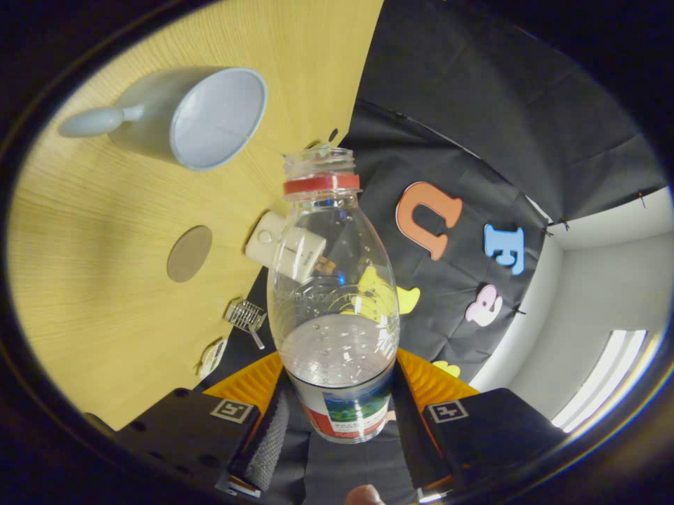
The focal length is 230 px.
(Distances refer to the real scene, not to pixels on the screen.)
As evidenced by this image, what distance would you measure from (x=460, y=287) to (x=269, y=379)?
111.1 centimetres

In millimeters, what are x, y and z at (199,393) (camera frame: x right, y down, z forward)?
(-60, 69, 67)

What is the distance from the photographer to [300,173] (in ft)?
0.290

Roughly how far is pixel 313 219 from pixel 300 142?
1.788 ft

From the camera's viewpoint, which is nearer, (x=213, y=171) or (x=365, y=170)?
(x=213, y=171)

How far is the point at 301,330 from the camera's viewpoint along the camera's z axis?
0.090 metres

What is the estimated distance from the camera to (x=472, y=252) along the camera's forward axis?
1010 millimetres

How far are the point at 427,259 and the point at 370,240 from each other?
948 millimetres

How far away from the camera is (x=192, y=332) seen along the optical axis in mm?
446

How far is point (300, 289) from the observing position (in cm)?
8.9

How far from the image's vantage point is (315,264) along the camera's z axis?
87mm

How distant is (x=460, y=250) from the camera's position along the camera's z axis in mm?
994

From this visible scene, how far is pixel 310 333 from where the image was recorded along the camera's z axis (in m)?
0.089

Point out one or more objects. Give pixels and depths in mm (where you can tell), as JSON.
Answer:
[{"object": "cup", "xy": [195, 116], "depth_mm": 100}, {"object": "worktop", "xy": [96, 294]}, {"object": "flat round coaster", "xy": [190, 253], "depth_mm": 350}]

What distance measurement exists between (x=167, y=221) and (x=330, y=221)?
0.304m

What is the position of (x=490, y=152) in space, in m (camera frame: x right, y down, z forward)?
(0.761, -0.587, 0.859)

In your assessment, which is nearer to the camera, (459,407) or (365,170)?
(459,407)

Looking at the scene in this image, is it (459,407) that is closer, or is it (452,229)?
(459,407)
